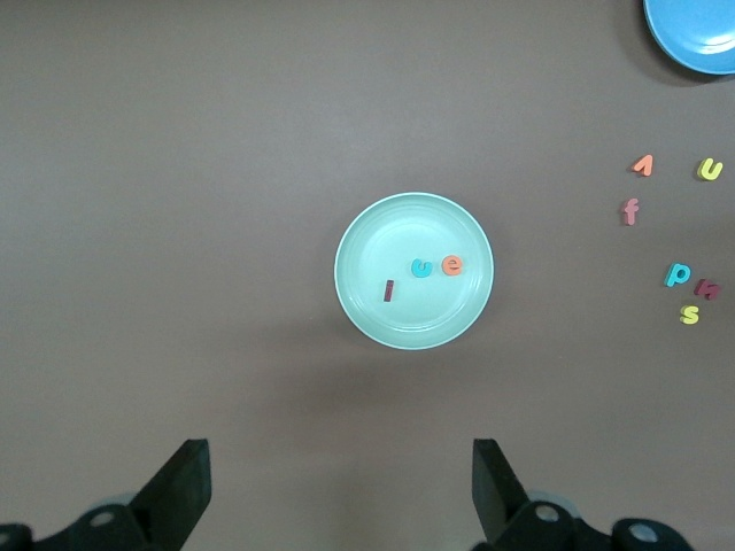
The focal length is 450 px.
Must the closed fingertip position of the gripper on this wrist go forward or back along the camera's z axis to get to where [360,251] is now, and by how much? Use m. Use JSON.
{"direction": "forward", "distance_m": 0.401}

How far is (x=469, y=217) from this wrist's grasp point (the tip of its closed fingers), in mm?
419

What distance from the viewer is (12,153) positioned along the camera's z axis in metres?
0.554

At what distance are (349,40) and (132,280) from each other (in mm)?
410

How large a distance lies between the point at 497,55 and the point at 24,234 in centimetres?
64.0

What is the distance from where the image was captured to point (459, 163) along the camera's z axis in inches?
21.95

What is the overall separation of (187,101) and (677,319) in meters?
0.691

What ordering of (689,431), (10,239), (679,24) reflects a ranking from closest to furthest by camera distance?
(679,24)
(10,239)
(689,431)

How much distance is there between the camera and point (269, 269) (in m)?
0.577

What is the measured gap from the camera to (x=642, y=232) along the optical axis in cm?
57.0

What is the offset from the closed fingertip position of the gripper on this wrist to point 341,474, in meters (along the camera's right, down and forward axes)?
(-0.031, 0.210, 0.457)

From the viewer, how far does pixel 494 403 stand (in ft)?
1.987

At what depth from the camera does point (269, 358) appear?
595 mm

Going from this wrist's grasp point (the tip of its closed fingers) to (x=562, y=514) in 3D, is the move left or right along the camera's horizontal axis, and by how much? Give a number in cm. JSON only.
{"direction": "right", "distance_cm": 5.5}

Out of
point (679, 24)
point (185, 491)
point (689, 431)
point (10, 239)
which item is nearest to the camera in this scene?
point (185, 491)

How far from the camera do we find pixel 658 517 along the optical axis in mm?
633

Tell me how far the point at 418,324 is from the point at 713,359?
40.6 cm

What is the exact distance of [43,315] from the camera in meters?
0.585

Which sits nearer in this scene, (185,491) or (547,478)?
(185,491)

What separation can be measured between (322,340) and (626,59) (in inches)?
20.38

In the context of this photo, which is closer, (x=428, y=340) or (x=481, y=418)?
(x=428, y=340)

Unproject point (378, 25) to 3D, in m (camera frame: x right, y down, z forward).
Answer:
(0.009, -0.307, 0.533)

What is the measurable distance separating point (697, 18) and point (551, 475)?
0.614 m

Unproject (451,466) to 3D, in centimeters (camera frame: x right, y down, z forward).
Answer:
(11.3, 26.1, 62.0)

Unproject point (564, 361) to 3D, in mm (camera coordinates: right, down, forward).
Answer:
(260, 109, 597)

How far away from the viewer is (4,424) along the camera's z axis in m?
0.609
